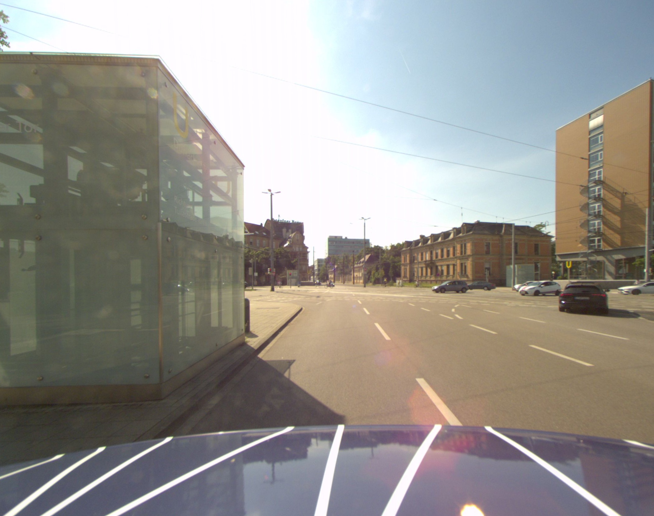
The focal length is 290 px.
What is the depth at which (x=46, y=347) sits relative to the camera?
3.45m

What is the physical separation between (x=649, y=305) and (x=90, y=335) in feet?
88.9

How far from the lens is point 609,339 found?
7201 millimetres

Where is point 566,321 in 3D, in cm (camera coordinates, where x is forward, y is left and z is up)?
(1082, -968, -256)

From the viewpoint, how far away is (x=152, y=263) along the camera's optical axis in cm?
347

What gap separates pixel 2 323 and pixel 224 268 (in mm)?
2883

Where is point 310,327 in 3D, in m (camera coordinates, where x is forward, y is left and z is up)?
(10.23, 0.55, -2.56)

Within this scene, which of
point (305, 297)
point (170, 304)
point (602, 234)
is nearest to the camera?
point (170, 304)

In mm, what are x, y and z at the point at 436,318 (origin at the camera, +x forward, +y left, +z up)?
(11699, -4671, -2580)

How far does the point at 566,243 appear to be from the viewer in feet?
216

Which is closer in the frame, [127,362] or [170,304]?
[127,362]

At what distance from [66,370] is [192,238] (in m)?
2.16

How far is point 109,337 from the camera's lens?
136 inches

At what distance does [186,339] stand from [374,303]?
1634 cm

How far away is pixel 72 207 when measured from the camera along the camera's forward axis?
11.7 feet

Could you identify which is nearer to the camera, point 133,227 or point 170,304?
point 133,227

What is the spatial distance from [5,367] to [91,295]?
50.7 inches

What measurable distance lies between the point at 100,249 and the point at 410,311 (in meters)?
13.3

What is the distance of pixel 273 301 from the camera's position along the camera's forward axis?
79.2 feet

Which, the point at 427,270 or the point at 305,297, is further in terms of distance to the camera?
the point at 427,270

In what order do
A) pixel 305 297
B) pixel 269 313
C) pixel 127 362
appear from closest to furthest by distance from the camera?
pixel 127 362 → pixel 269 313 → pixel 305 297

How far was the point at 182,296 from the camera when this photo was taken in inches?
162

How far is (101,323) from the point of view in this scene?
11.4ft
